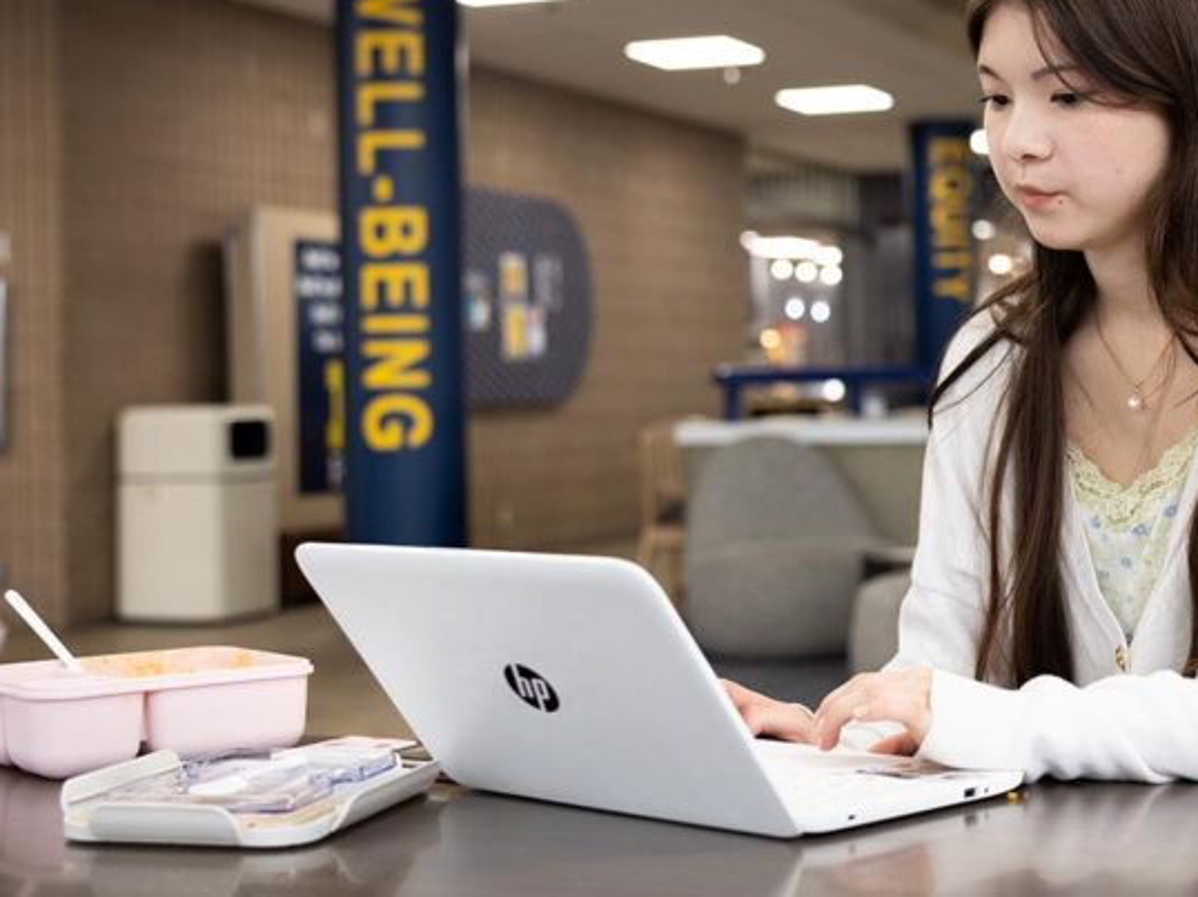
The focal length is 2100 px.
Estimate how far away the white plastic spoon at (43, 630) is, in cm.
163.1
